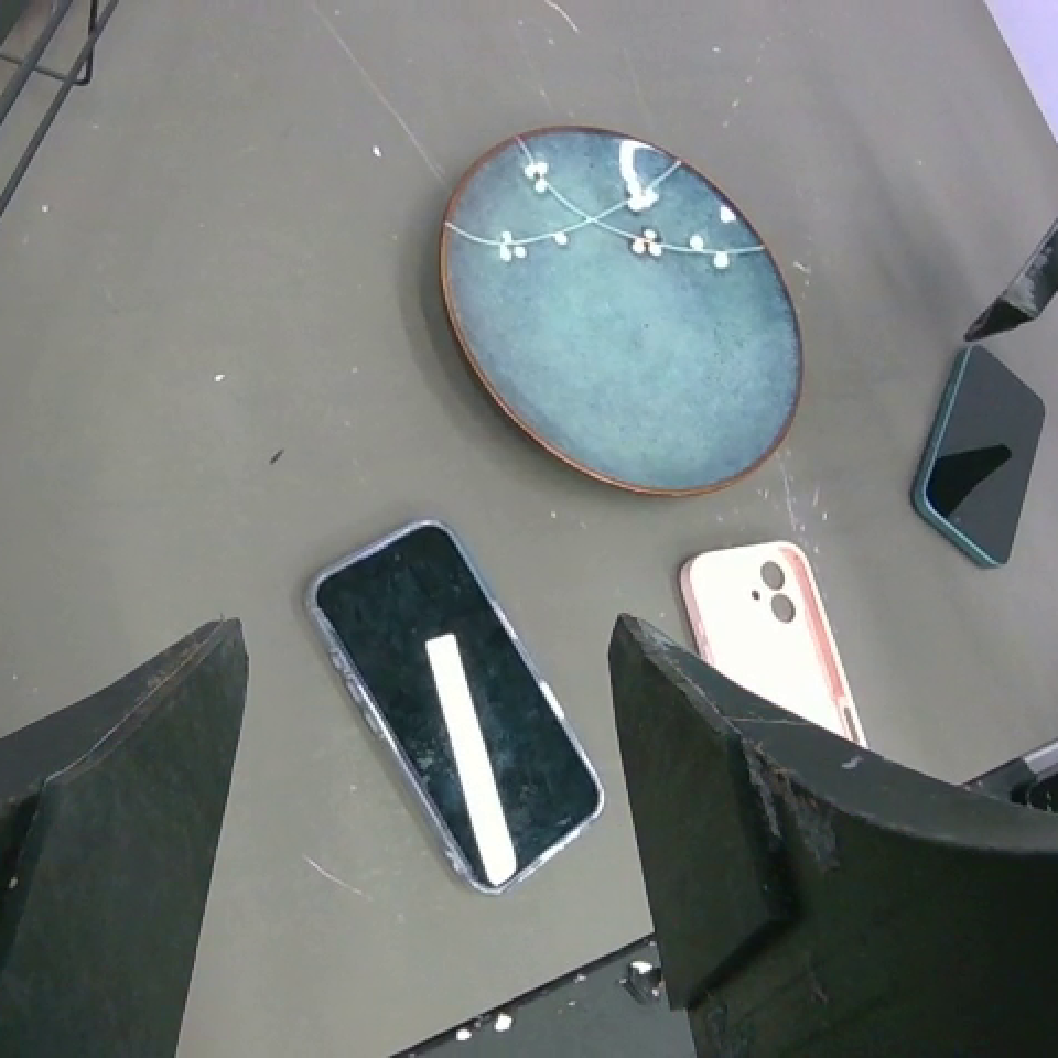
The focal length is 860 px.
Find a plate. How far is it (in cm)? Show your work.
Position in the image: (620, 309)
Edges: (476, 164), (768, 456)
Size in the image = sqrt((768 - 476)**2 + (456 - 164)**2) = 413 px
Real size ~ 20.8 cm
Depth = focal length * real size / size in the image = 860 * 20.8 / 413 = 43.3 cm
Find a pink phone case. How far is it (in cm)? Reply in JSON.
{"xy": [739, 589], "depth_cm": 44.0}
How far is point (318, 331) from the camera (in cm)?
40.2
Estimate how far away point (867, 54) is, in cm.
61.9
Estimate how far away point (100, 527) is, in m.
0.34
